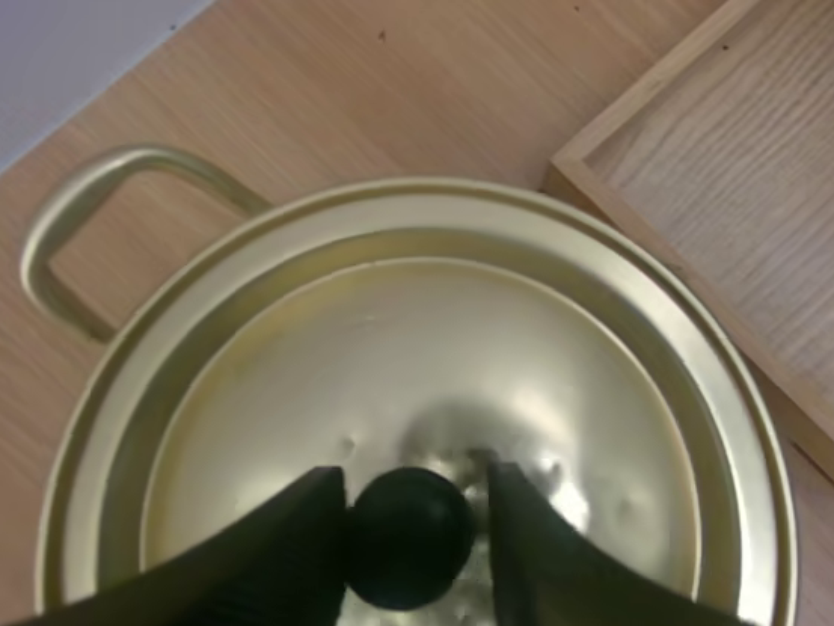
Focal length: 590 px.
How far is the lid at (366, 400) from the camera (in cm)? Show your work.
Actual span ≈ 15.5 cm
Endpoints: (90, 384), (769, 425)
Span in the image = √((769 − 90)² + (425 − 384)²) = 680 px
Distance from the camera = focal length × actual span ÷ span in the image = 590 × 15.5 ÷ 680 = 13.4 cm
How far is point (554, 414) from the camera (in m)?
0.142
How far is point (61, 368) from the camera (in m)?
0.210
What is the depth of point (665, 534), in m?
0.140
